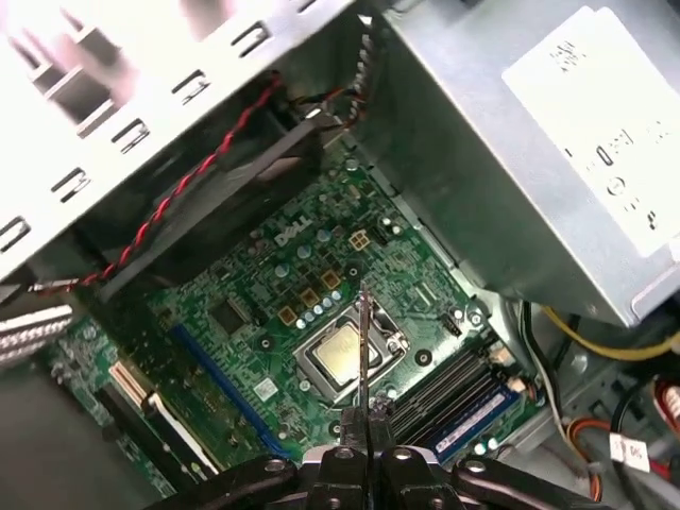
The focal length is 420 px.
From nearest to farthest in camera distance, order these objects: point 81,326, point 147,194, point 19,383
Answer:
point 147,194 < point 19,383 < point 81,326

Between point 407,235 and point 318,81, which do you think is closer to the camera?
point 318,81

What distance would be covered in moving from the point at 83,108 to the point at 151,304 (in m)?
0.13

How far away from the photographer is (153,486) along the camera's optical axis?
11.01 inches

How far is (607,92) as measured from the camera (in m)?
0.14

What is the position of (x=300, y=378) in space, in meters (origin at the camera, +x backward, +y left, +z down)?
(-0.278, 0.025, 0.078)

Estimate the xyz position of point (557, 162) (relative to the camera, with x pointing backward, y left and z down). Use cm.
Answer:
(-13.9, -7.3, -3.3)

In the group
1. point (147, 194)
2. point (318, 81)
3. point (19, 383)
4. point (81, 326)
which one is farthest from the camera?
point (81, 326)

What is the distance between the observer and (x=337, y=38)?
17.4 centimetres

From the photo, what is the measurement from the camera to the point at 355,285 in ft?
0.92

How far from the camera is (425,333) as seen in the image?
0.28 m

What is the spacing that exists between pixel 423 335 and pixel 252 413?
124 millimetres

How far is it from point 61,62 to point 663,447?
488mm

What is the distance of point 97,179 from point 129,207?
0.055ft

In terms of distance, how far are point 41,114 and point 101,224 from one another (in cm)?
20.8

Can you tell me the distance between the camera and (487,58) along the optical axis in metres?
0.14

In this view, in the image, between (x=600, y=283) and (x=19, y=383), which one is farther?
(x=19, y=383)

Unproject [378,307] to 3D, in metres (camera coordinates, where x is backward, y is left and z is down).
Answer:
(-0.278, -0.026, 0.031)

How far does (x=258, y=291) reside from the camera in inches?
10.96

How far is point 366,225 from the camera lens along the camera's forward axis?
0.920ft

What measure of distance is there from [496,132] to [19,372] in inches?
11.70

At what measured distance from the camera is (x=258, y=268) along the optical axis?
0.28 m

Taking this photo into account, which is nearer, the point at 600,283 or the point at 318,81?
the point at 600,283
